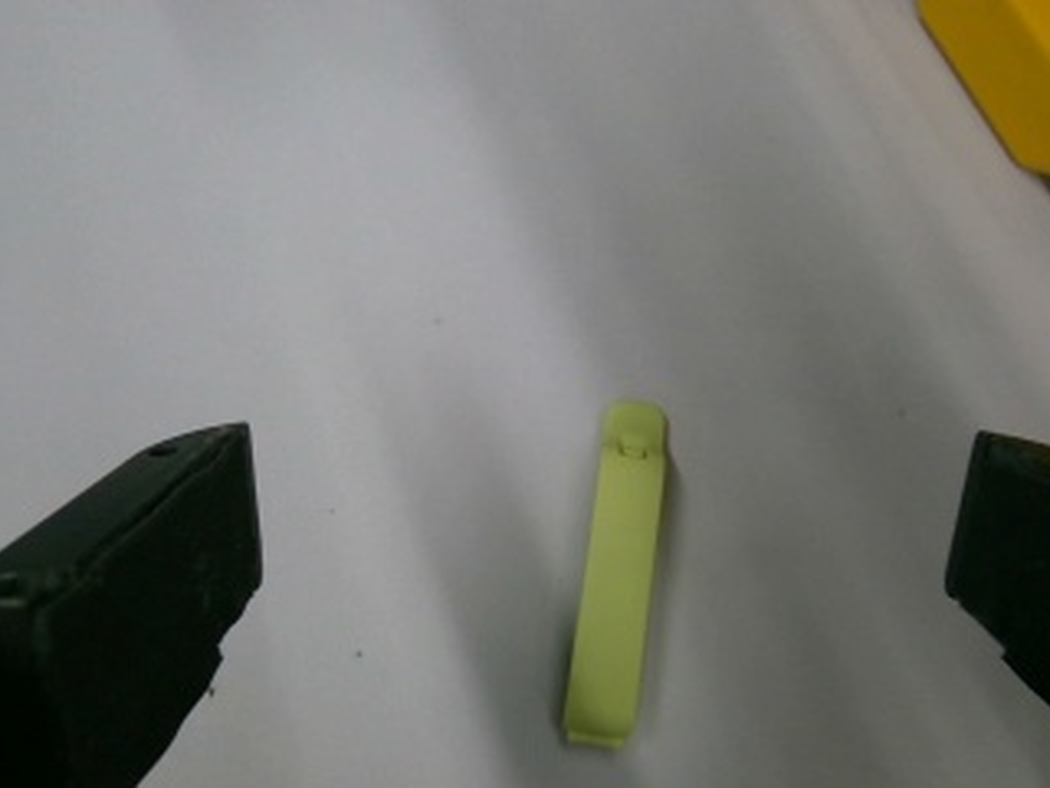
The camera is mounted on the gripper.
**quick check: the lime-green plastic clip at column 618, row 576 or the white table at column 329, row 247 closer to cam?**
The lime-green plastic clip.

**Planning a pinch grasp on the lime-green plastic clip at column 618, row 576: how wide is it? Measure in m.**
Approx. 0.013 m.

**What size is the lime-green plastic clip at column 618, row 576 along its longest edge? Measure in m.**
Approx. 0.069 m.

